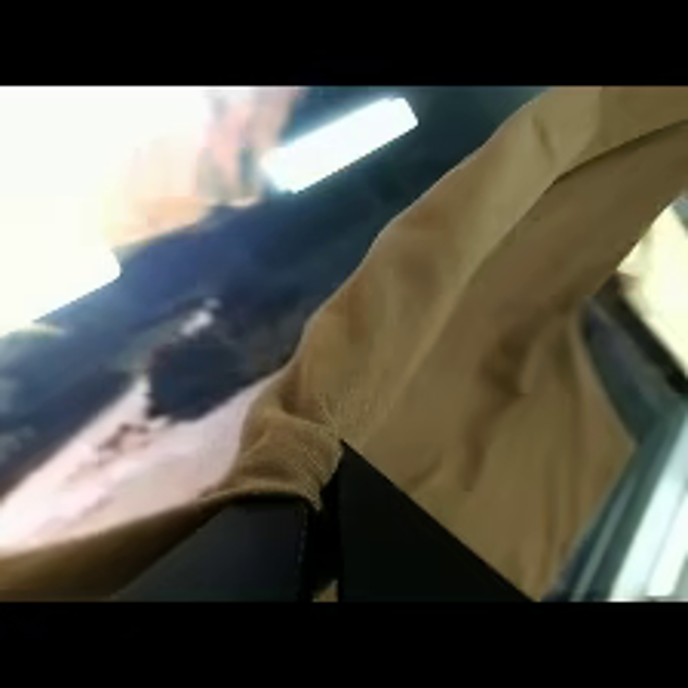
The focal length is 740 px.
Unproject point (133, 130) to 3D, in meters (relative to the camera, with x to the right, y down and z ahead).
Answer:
(-0.120, -0.145, 0.473)

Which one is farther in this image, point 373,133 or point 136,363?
point 373,133

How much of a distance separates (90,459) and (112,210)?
5.98 inches

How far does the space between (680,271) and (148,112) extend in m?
0.68

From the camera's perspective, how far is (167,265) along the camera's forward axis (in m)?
0.47

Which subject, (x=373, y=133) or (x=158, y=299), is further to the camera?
(x=373, y=133)

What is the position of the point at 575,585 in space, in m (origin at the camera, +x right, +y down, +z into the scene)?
(0.229, 0.206, 0.661)

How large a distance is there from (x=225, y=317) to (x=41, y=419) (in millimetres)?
138

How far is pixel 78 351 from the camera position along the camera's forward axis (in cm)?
41.7

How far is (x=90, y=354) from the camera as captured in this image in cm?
42.1

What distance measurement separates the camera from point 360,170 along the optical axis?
0.61m

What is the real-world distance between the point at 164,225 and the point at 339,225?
0.507 ft

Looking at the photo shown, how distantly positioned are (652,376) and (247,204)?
0.56m

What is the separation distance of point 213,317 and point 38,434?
0.14m

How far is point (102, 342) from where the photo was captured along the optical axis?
16.83 inches

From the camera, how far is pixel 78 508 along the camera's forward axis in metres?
0.40

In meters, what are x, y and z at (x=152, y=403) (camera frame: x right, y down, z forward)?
(-0.100, 0.029, 0.438)

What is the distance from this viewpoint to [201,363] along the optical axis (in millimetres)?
465

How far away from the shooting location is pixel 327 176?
58.1 centimetres

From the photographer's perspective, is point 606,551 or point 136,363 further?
point 606,551

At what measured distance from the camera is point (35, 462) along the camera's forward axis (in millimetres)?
391
